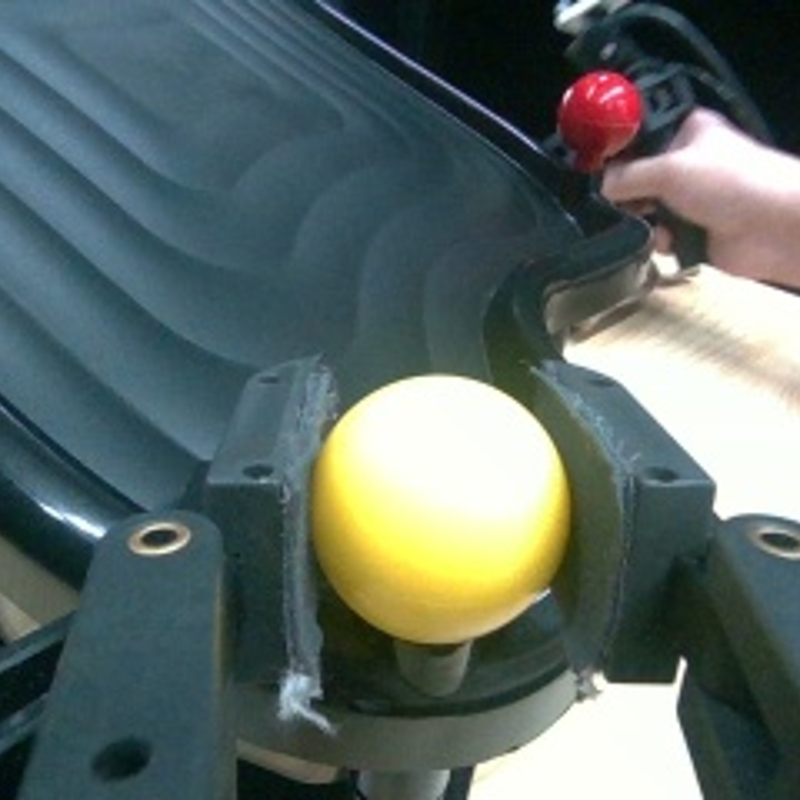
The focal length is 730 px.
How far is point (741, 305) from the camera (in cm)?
48.9
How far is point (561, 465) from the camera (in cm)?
9.2
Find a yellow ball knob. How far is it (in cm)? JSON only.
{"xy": [441, 498], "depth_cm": 8.2}
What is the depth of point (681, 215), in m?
0.392
